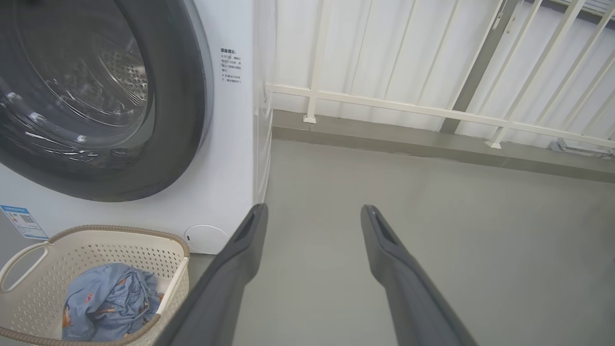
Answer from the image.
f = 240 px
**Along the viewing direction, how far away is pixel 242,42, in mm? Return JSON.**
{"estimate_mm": 338}

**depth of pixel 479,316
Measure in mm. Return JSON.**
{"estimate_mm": 602}

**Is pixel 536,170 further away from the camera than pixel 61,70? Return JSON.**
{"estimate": true}

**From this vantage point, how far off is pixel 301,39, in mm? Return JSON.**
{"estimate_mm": 1151}

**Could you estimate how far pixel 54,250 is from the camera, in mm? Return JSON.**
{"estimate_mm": 465}

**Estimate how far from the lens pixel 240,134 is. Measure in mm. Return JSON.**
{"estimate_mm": 420}

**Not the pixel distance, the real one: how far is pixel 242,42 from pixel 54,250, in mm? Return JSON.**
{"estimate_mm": 551}

